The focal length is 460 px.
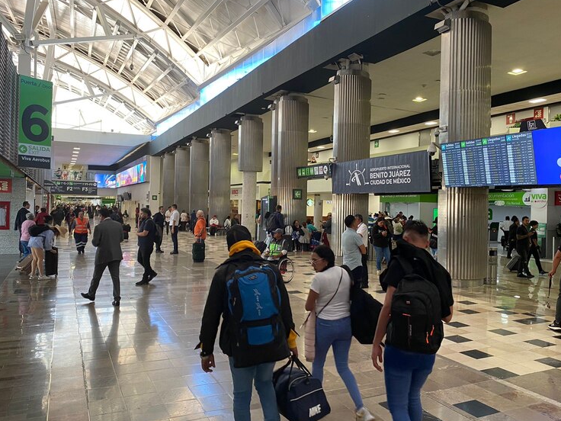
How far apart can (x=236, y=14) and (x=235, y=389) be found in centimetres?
1998

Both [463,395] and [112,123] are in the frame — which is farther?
[112,123]

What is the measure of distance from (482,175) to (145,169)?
34.8 metres

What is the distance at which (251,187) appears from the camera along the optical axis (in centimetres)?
2230

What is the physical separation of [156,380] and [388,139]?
2409cm

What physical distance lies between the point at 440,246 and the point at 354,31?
627 cm

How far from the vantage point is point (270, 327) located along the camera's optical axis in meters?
2.69

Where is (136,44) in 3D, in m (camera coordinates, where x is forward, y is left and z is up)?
(27.89, 8.73, 10.04)

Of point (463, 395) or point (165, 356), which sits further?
point (165, 356)

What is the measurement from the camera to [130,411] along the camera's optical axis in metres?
3.66

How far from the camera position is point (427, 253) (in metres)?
2.63

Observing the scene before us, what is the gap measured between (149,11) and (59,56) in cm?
1821

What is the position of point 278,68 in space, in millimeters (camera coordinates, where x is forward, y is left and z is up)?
(16991, 67, 5272)

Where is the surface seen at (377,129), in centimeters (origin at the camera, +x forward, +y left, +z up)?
(2528, -538, 449)

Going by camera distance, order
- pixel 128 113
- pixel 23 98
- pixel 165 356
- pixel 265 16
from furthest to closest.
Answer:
pixel 128 113 > pixel 265 16 > pixel 23 98 > pixel 165 356

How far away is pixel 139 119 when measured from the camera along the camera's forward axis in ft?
149

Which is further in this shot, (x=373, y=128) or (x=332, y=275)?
(x=373, y=128)

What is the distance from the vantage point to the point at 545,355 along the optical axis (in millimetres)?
5287

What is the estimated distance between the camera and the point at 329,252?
3.40 meters

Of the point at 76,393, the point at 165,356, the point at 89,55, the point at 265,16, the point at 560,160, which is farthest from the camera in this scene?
the point at 89,55

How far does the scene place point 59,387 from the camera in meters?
4.17

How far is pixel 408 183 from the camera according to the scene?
11.3 metres

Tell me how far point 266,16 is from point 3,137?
13.1 meters
